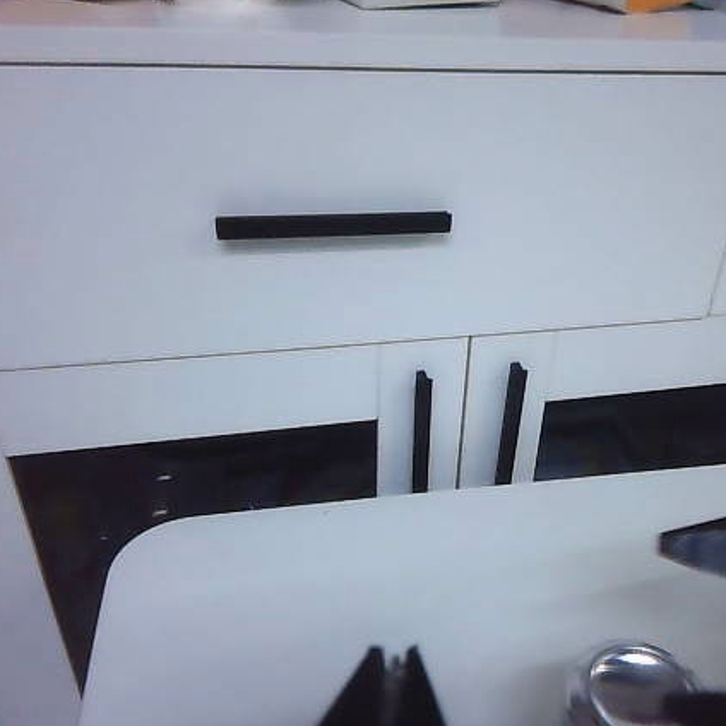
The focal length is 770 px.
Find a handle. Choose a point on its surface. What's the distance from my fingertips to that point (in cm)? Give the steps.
Where the fingertips would meet: pixel (392, 674), depth ≈ 9.5 cm
Handle: pixel (334, 225), depth ≈ 49.6 cm
Ahead = object depth - fingertip depth = 49.6 - 9.5 = 40.1 cm
Right of the fingertips ≈ -7.6 cm
Down from the fingertips ≈ -12.6 cm
Distance = √(ahead² + right² + down²) = √(40.1² + (-7.6)² + (-12.6)²) = 42.7 cm
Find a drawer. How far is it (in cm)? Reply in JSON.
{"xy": [71, 189], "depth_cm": 45.6}
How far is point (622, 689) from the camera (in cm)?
34.0
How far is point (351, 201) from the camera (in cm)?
50.4
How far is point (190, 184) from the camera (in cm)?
47.2
